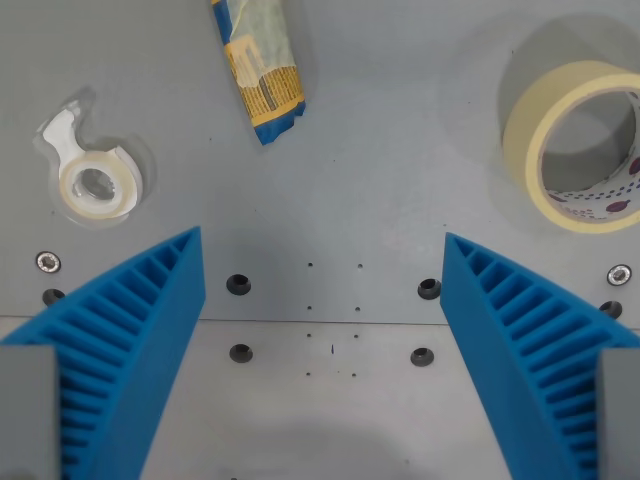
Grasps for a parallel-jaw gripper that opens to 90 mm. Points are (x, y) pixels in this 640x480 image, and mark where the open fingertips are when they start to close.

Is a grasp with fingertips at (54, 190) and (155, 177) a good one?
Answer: Yes

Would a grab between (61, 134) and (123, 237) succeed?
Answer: Yes

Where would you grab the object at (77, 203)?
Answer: [[60, 145], [145, 219]]

